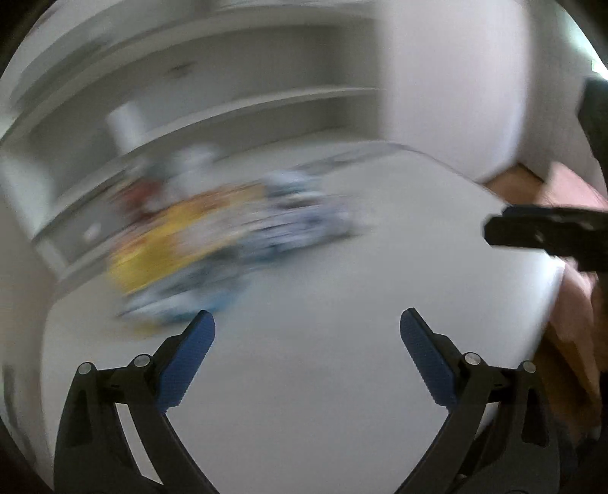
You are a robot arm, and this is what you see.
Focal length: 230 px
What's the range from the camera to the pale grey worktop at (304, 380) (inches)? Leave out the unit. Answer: 6
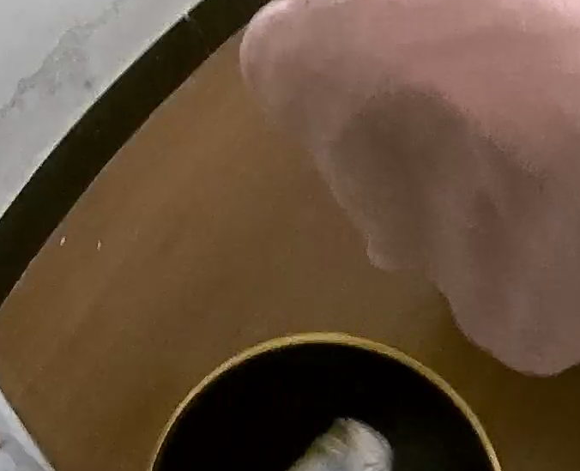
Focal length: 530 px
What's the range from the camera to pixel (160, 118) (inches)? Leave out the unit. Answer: 37
